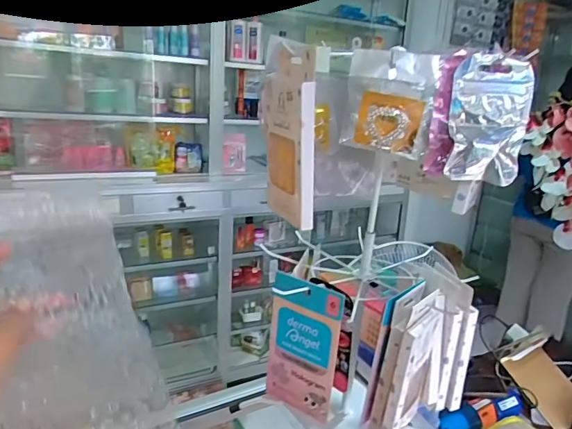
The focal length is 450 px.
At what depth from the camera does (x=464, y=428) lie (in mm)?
781

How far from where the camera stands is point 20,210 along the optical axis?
1666 mm

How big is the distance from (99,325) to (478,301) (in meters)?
2.656

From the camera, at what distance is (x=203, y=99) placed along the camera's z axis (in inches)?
82.13

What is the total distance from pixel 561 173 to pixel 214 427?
4.884ft

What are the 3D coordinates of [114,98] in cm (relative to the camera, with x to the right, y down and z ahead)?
(-65.6, -44.6, 180.0)

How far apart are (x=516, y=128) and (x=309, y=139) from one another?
15.7 cm

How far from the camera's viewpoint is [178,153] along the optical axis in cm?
192.3

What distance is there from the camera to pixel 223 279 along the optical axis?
1.894m

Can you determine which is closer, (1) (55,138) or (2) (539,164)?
(2) (539,164)

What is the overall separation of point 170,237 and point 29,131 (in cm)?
69.0

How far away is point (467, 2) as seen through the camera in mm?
2219

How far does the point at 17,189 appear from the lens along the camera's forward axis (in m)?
1.660

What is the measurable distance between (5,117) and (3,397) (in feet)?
5.914

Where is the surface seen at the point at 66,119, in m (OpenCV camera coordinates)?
(-0.861, -0.377, 1.859)

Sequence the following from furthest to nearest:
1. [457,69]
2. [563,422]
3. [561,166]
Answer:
[561,166] > [563,422] > [457,69]

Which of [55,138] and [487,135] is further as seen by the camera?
[55,138]

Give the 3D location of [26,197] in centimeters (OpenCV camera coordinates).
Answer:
(-90.7, -6.0, 166.4)

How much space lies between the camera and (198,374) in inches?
75.51

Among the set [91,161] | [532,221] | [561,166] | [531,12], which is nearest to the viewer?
[561,166]

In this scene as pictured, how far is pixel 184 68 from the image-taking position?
2.050 m

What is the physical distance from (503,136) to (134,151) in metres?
1.730

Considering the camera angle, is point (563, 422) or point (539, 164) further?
point (539, 164)
